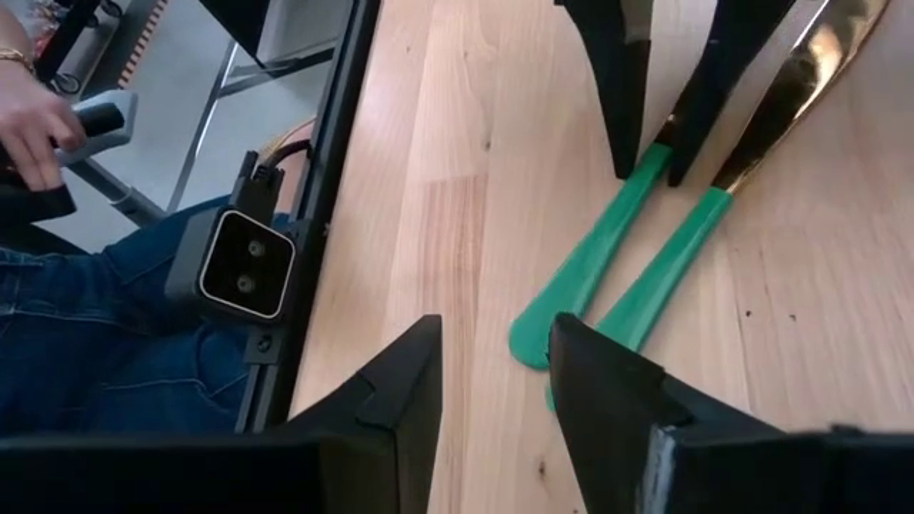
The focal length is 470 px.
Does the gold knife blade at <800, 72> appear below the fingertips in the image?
No.
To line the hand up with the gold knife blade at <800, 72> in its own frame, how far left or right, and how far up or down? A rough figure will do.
You'd move 12 centimetres to the right and 6 centimetres up.
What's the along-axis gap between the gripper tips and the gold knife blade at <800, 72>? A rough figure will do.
9 centimetres in the pointing direction.
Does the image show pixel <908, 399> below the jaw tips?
Yes.
